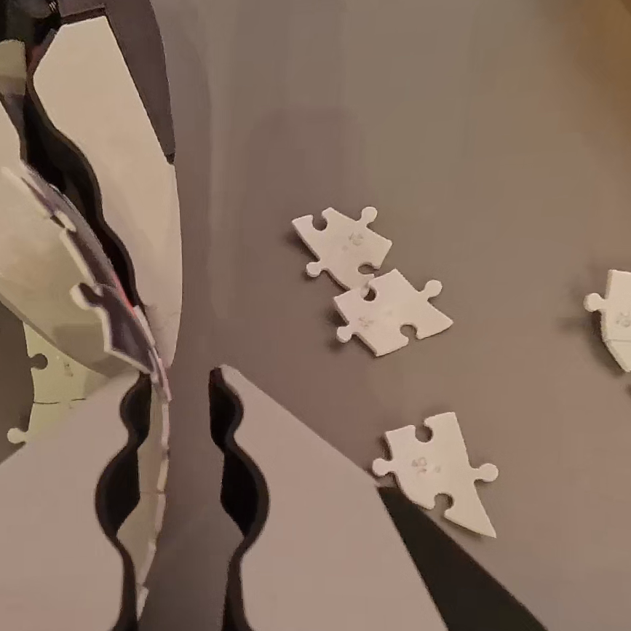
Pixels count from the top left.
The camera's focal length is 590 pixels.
**Question:** What's the range from the camera to pixel [597, 469] in centimeters?
**Answer:** 19.7 centimetres.

**Question:** How much distance separates the camera from pixel [218, 108] in centimeters?
**Answer:** 27.5 centimetres.

**Question:** Straight-line distance, pixel [597, 469] to pixel [188, 455] in centimeters?
**Answer:** 12.6 centimetres.

**Question:** Could you estimate how far pixel [188, 455] is from the camera in centimeters?
**Answer:** 19.1 centimetres.

**Question:** How distant is pixel [345, 357] from pixel [480, 463] in centimeters?
**Answer:** 5.5 centimetres.

**Question:** How far would I have to move to get from pixel [218, 108] to pixel [393, 442] in a straight line in centimeters?
**Answer:** 16.8 centimetres.

**Question:** distance from camera to pixel [480, 463] in centimeters?
**Answer:** 19.6 centimetres.

